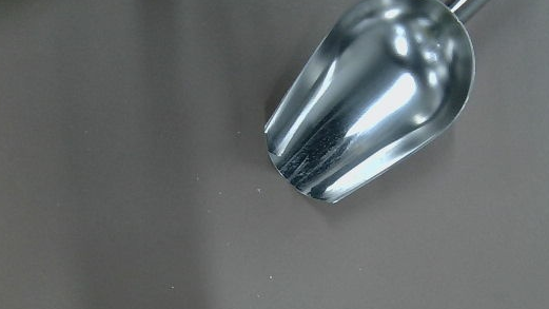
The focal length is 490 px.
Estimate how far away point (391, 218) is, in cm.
35.5
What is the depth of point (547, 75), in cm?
35.3
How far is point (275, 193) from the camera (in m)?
0.35
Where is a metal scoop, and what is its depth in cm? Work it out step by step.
Location: (385, 83)
Opposite edges: (336, 24), (454, 118)
Span in the image = sqrt((454 - 336)**2 + (118 - 24)**2) = 151 px
Real span ~ 9.6 cm
Distance = focal length * real span / span in the image = 490 * 9.6 / 151 = 31.2 cm
